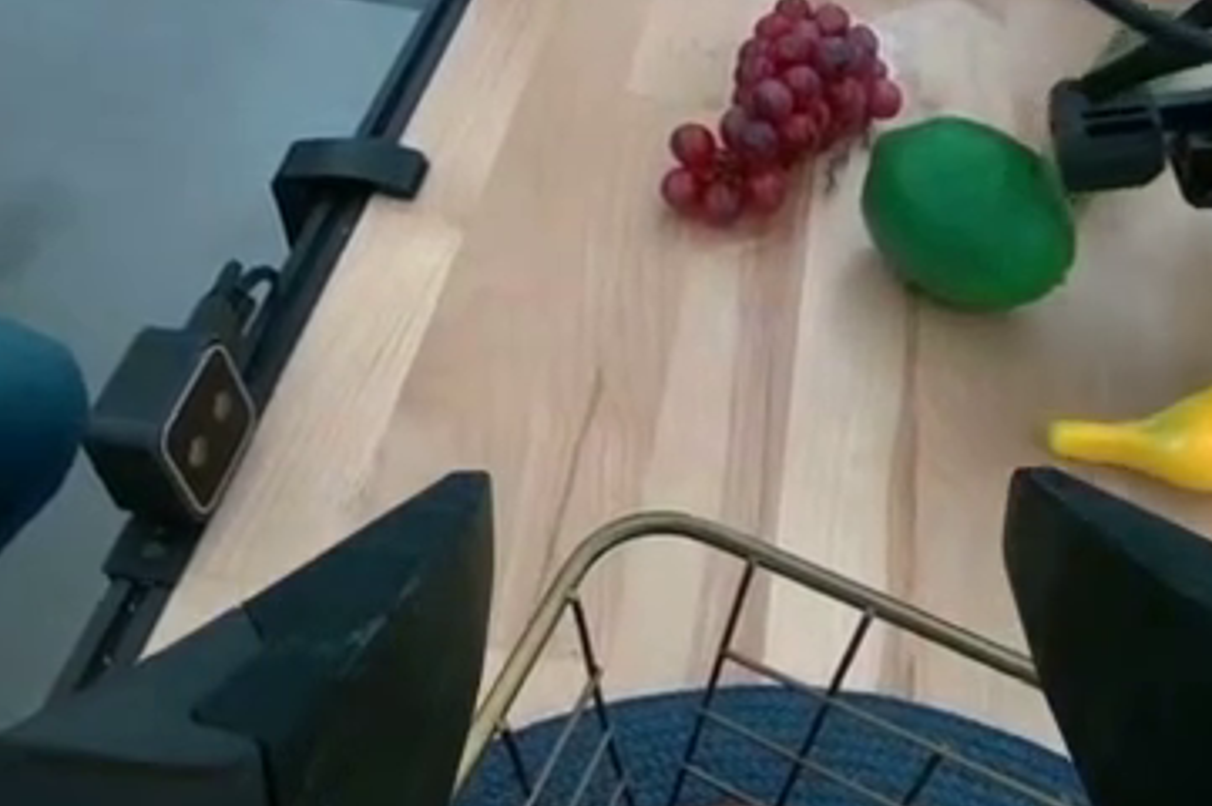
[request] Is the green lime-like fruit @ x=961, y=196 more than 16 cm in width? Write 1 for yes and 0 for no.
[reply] 0
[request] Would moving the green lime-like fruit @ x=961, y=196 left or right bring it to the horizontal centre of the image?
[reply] left
